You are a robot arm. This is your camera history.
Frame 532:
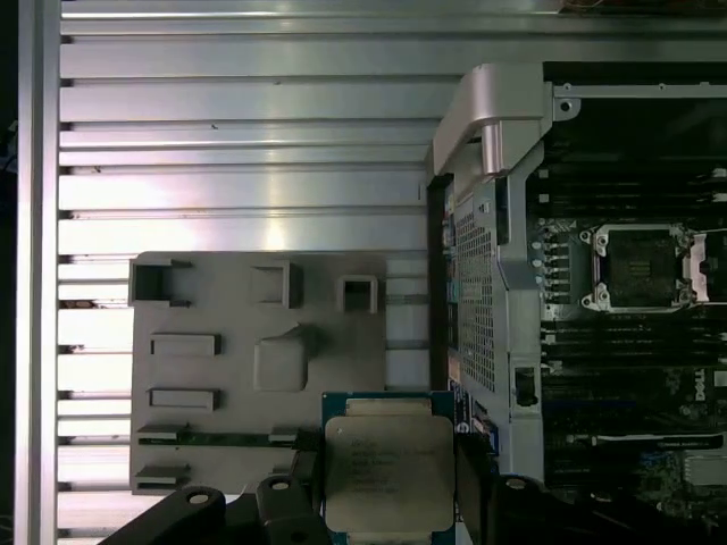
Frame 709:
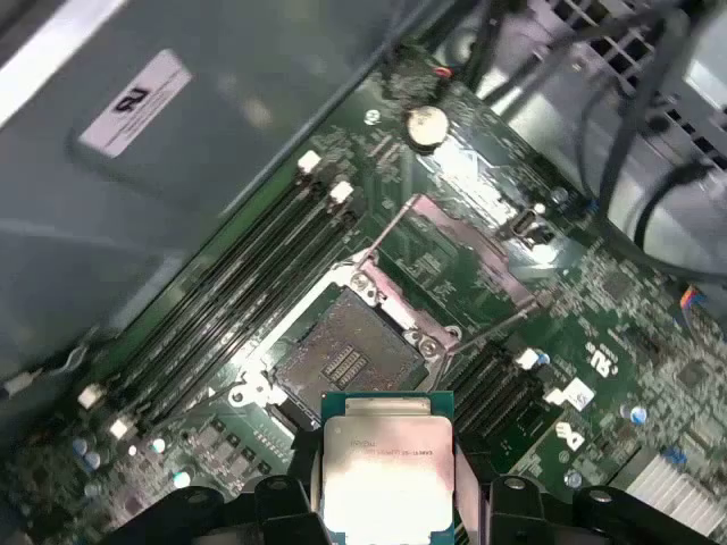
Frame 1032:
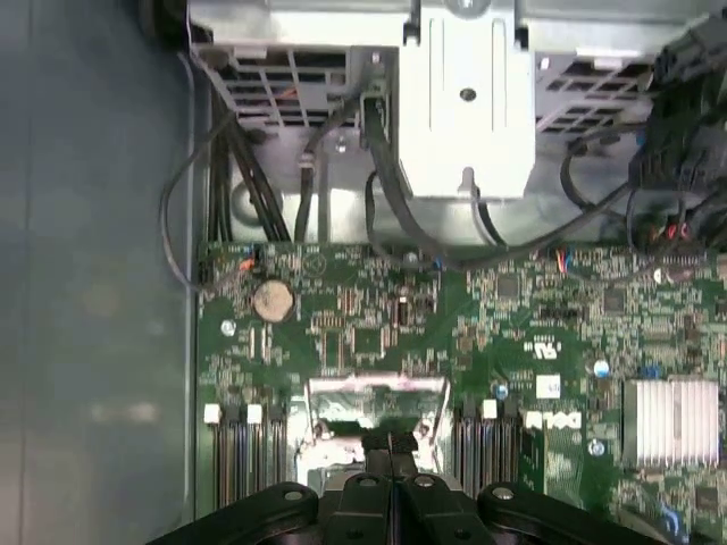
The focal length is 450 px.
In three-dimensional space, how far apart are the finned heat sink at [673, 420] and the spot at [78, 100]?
11.7 inches.
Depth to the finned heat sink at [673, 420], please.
9.2 inches.
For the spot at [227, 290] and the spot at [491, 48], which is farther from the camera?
The spot at [227, 290].
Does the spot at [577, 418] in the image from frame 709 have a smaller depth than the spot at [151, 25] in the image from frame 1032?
No.
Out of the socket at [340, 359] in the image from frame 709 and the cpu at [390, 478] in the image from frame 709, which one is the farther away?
The socket.
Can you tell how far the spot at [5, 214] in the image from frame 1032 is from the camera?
4.3 inches.
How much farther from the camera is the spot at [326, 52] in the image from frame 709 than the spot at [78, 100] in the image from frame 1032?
1.7 inches.
